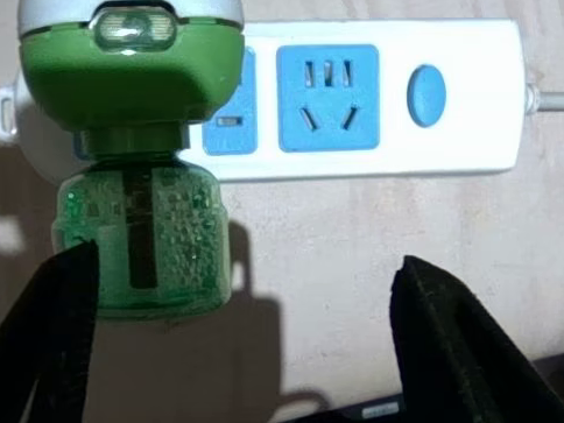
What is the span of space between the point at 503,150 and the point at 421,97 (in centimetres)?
3.7

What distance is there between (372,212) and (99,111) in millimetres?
168

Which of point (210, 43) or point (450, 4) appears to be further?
point (450, 4)

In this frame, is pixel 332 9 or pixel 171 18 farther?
pixel 332 9

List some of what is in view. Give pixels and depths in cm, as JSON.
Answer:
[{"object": "power strip", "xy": [368, 103], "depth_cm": 26.1}]

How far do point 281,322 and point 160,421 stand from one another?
60mm

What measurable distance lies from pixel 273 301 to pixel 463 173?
0.268 feet

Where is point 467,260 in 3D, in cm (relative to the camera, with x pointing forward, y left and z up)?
(30.5, -7.1, -2.0)

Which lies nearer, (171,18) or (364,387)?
(171,18)

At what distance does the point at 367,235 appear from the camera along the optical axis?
0.29 metres

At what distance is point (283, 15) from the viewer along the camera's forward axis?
282 mm

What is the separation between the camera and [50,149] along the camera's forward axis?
0.26m

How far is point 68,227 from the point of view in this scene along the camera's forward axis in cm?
14.5

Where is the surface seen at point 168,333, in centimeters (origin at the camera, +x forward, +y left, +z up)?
(27.9, 4.3, -4.6)

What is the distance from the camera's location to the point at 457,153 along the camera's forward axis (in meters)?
0.27

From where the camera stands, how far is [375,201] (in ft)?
0.96

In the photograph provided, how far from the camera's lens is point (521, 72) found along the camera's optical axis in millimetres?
281

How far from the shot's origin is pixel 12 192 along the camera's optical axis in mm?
261
